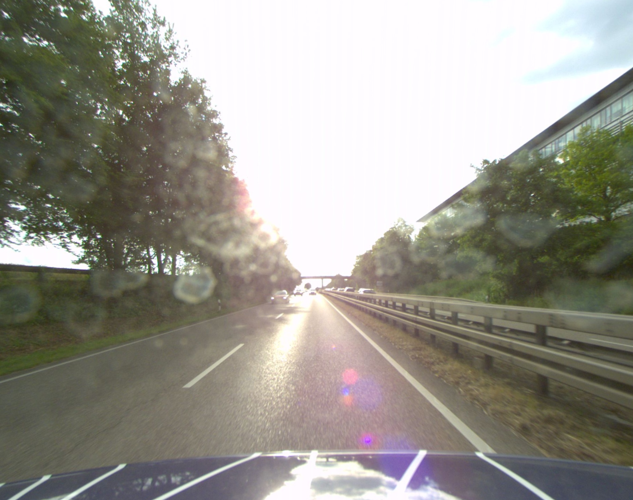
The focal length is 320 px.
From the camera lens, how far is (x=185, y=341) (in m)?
10.6

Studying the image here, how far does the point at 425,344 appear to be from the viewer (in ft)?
28.0

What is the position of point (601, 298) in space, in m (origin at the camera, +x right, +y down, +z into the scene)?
(15.49, 2.66, 17.32)

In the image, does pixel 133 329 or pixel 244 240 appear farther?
pixel 244 240

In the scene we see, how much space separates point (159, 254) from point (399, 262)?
43773mm

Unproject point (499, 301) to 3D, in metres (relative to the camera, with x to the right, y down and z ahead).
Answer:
(15.46, 4.40, 26.89)

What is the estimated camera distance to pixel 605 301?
17368 millimetres

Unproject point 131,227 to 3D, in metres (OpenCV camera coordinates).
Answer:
(-10.07, -1.15, 17.67)

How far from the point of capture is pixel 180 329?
45.4ft

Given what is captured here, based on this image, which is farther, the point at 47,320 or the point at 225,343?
the point at 47,320

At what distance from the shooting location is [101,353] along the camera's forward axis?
8771 mm

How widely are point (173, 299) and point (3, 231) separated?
1220 centimetres

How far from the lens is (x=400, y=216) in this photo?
61.2m

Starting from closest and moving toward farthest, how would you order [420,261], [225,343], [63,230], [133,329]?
1. [225,343]
2. [63,230]
3. [133,329]
4. [420,261]

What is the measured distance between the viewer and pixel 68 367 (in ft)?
23.1

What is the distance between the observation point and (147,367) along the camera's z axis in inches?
271

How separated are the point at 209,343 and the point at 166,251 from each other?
15.5 meters

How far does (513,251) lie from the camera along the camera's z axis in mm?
23632

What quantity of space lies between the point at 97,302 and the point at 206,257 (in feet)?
52.2

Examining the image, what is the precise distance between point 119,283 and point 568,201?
29.2 metres

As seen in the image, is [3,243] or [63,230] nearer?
[3,243]

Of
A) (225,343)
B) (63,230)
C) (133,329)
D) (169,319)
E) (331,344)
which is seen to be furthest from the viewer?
(169,319)

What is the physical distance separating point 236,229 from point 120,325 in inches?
659
